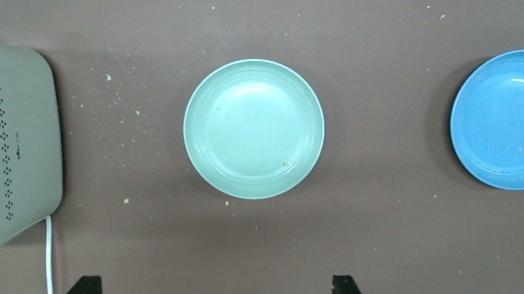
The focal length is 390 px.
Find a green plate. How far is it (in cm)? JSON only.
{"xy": [254, 128], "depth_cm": 56.6}
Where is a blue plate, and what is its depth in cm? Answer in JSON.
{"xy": [510, 119], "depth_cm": 55.6}
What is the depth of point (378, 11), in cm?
54.8
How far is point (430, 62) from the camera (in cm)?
55.5
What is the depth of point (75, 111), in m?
0.571
